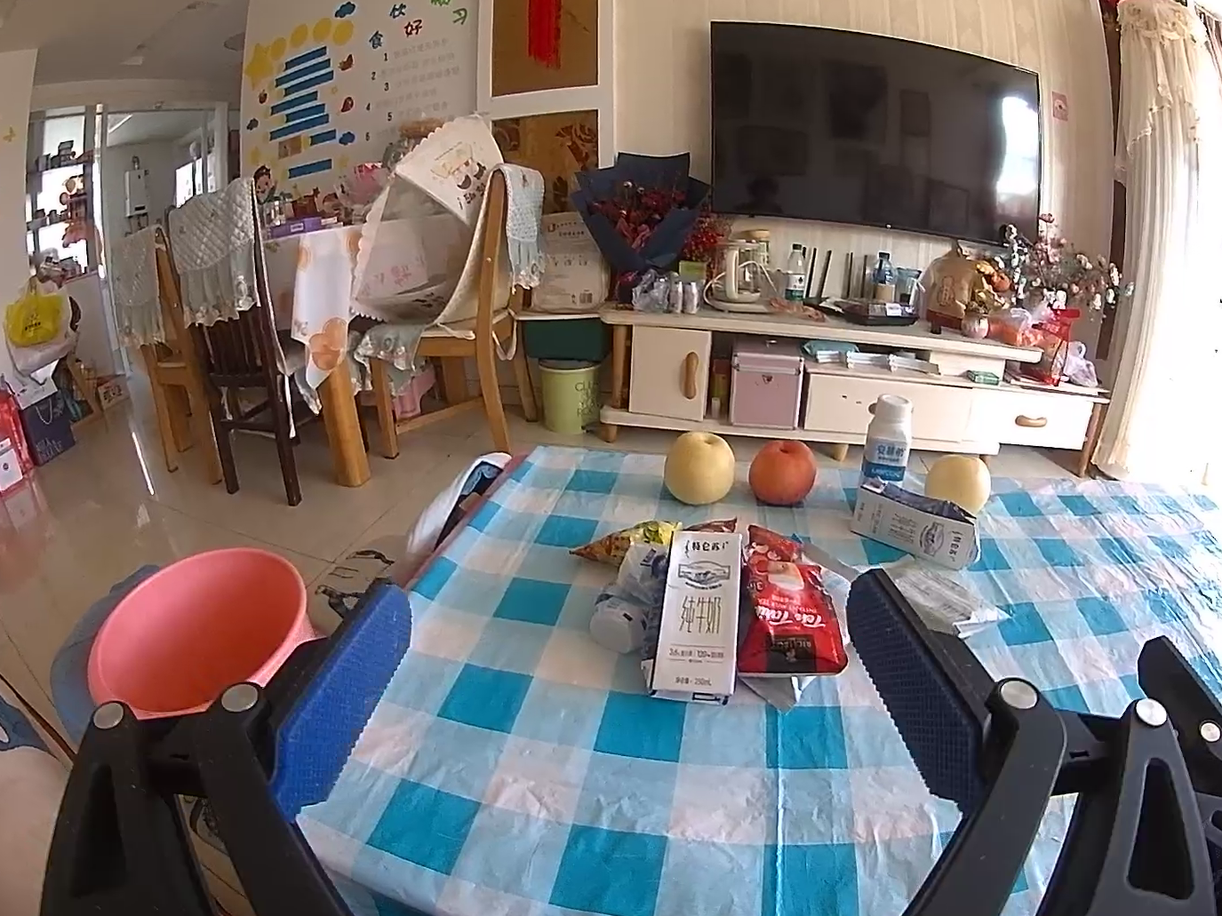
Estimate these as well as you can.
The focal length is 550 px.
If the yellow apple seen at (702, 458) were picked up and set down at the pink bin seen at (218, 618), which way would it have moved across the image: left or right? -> left
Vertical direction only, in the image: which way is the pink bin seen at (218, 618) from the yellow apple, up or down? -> down
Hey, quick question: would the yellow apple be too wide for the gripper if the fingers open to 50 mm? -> Yes.
